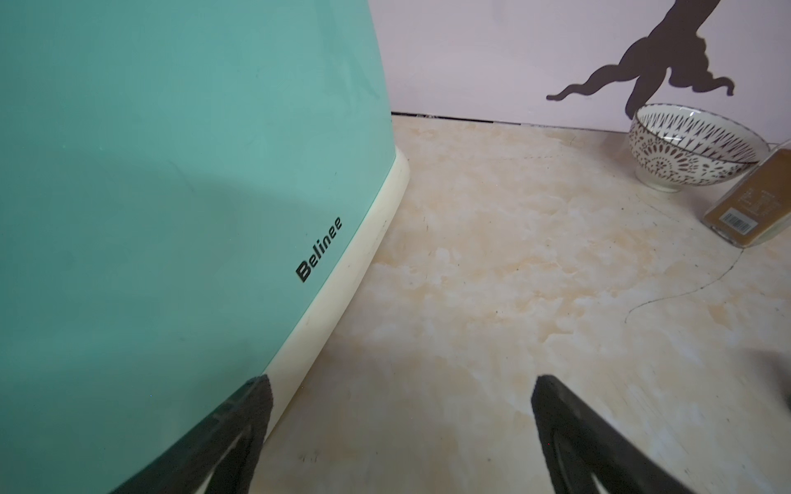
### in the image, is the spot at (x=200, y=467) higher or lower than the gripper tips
lower

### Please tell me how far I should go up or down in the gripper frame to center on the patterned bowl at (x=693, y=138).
up 0.038 m

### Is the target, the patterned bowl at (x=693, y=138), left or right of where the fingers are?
right

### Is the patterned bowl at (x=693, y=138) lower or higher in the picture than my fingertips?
higher

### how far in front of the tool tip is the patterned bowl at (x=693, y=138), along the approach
approximately 0.273 m

